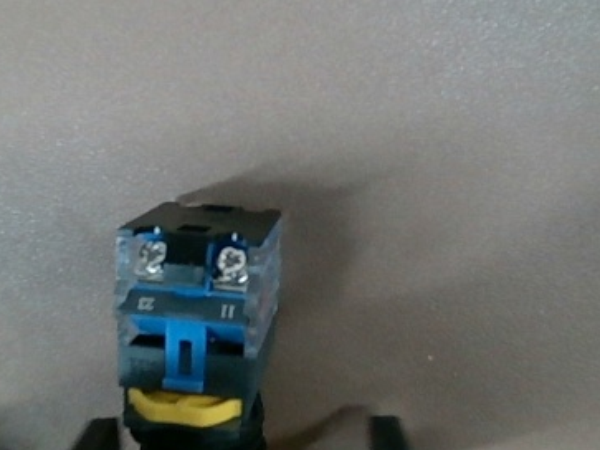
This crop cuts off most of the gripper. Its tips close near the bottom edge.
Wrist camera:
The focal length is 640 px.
to point at the yellow-capped button seen at (x=195, y=359) how must the gripper move in left right and up down
Measure in cm. Roughly is fine. Format: JSON Use signs: + is left and up.
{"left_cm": 1, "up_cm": 3}
How far from the camera would you say the yellow-capped button seen at (x=195, y=359) is, in cm? Roughly is fine. Format: JSON
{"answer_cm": 13}
